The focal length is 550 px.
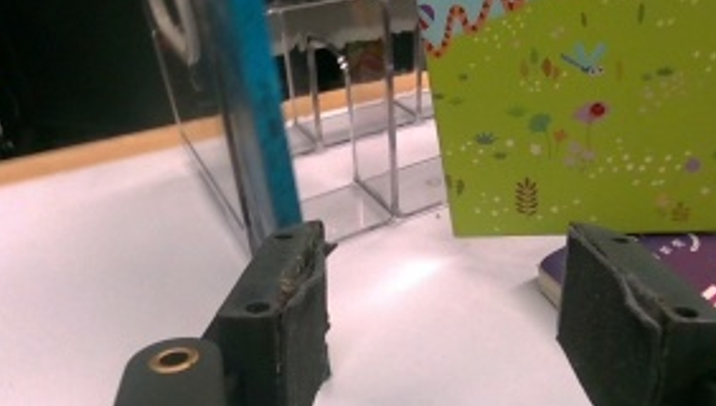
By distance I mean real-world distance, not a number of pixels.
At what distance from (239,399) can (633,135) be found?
25.3 cm

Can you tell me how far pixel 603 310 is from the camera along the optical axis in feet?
0.285

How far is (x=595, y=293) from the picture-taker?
90mm

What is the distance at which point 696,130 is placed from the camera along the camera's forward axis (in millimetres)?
258

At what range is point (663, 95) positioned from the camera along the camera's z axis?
0.836 ft

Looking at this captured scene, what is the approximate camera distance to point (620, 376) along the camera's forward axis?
8.0 cm

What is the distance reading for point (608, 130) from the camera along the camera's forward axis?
0.269 metres

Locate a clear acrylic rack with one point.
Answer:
(361, 82)

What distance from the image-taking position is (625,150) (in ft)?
0.889

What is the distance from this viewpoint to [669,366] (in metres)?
0.071

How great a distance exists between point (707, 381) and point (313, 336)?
0.187ft

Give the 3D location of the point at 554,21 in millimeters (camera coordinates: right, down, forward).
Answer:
(91, -83, 253)

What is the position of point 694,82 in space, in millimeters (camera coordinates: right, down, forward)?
(157, -56, 249)
